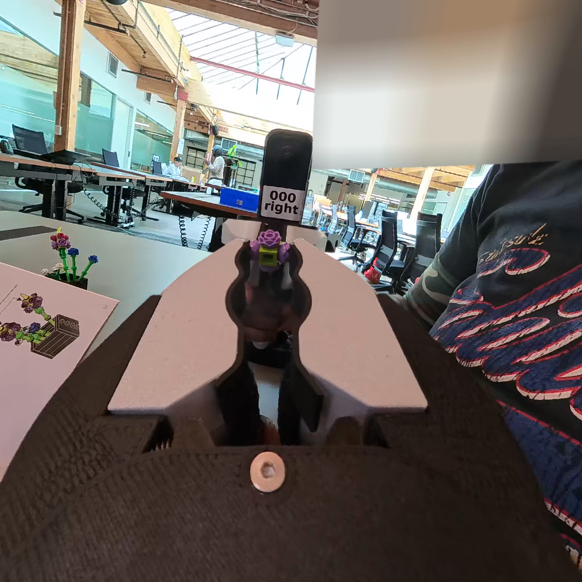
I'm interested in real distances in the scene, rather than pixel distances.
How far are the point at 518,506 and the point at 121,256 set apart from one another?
633 mm

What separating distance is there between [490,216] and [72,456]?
352mm

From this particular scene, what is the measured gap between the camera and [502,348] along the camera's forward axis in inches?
8.78

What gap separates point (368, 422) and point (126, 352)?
2.31 inches

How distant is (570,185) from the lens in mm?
228

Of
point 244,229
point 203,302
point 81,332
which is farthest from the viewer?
point 81,332

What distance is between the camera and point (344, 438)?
6.0 cm

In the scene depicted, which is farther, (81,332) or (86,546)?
(81,332)

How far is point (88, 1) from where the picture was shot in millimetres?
3843

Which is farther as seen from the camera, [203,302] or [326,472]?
[203,302]

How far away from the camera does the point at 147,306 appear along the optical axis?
8.7 centimetres

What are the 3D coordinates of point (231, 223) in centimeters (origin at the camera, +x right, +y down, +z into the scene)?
(-3.7, -4.2, 17.7)

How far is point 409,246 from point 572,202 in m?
3.104

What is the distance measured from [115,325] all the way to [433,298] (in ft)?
1.250

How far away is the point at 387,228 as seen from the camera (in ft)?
10.653

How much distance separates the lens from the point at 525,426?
18.8 centimetres

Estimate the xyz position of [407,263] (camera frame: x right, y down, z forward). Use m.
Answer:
(1.090, -0.283, 2.916)

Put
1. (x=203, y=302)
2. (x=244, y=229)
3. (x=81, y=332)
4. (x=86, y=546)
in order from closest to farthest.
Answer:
(x=86, y=546) < (x=203, y=302) < (x=244, y=229) < (x=81, y=332)

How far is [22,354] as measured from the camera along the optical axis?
17.6 cm

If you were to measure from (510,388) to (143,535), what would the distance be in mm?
225

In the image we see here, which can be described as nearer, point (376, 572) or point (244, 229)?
point (376, 572)

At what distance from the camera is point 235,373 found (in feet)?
0.234

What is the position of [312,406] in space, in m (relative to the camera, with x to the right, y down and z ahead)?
(0.005, 0.027, 0.075)
